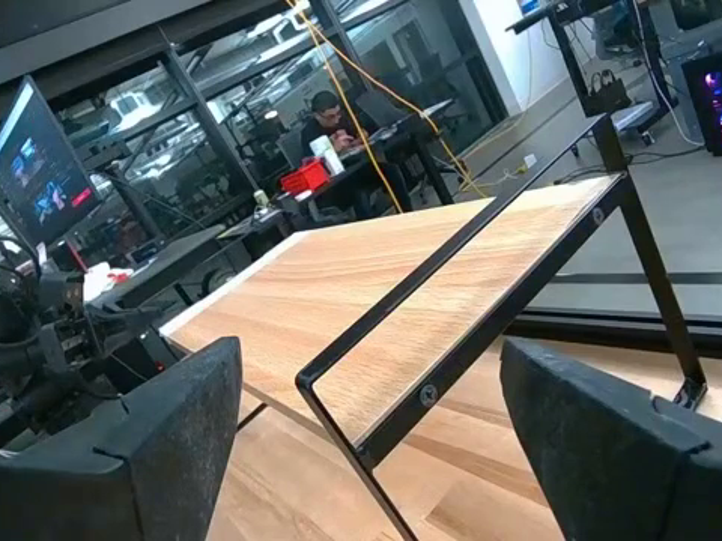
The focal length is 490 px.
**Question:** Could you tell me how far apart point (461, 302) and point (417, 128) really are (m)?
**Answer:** about 2.972 m

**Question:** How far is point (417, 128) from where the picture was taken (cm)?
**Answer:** about 304.4 cm

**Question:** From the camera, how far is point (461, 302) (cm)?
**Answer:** about 22.7 cm

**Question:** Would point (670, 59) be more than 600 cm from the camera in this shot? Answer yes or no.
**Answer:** no

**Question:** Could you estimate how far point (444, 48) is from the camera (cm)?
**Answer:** about 520.9 cm

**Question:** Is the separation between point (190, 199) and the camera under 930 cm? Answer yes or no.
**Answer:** yes

